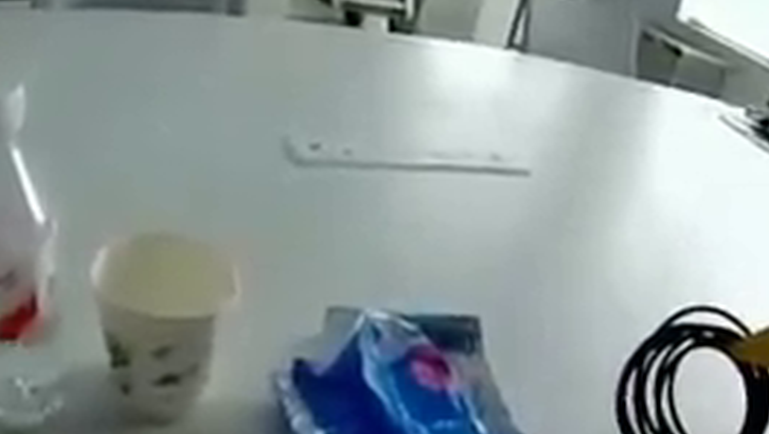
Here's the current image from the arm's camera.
Operator: Tell me the distance from the viewpoint to the cup at (164, 286). Tell me briefly.
Robot: Approximately 31.7 centimeters.
